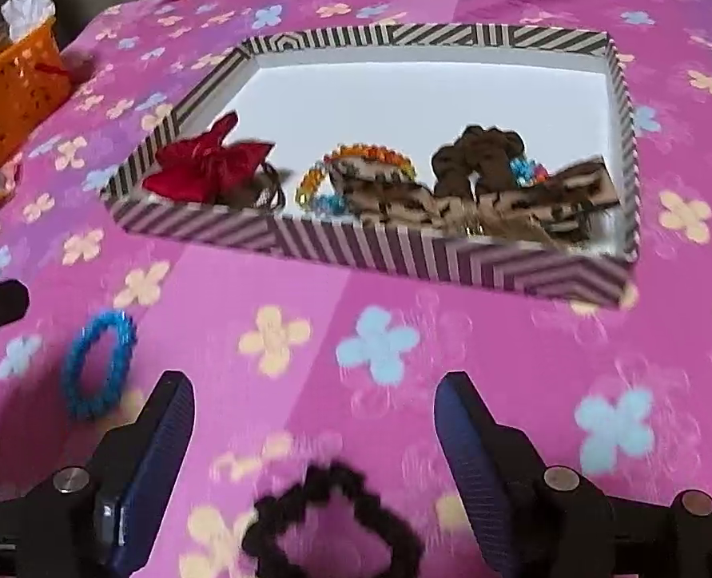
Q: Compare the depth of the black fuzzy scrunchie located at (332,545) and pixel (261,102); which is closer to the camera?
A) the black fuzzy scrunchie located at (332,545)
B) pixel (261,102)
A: A) the black fuzzy scrunchie located at (332,545)
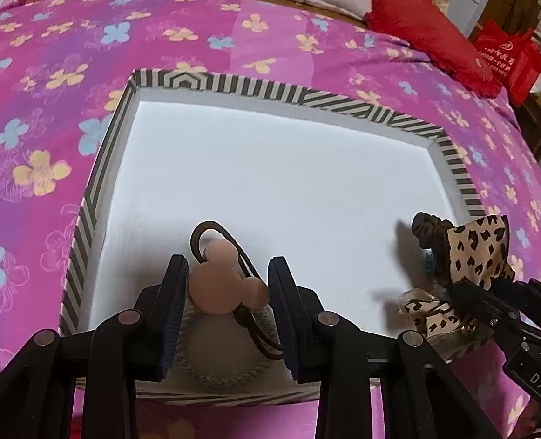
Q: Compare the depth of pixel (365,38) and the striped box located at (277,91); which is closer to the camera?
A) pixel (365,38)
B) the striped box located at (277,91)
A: B) the striped box located at (277,91)
